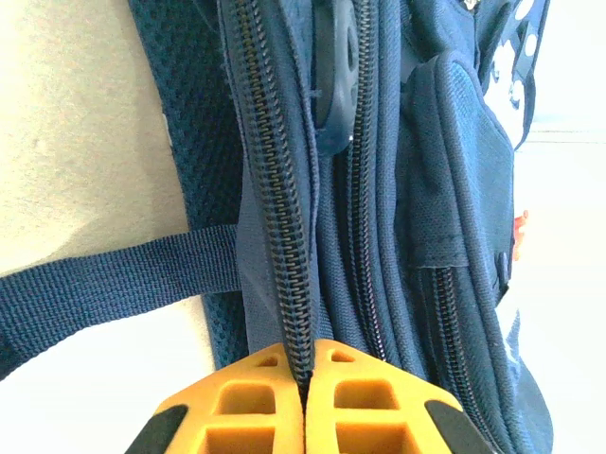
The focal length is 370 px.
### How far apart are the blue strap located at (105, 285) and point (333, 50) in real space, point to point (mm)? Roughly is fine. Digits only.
94

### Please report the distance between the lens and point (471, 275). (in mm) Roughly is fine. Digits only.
122

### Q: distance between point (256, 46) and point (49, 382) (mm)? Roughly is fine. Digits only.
111

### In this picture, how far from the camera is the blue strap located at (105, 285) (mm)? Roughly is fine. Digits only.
113

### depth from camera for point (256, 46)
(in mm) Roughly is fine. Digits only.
68

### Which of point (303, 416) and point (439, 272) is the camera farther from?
point (439, 272)

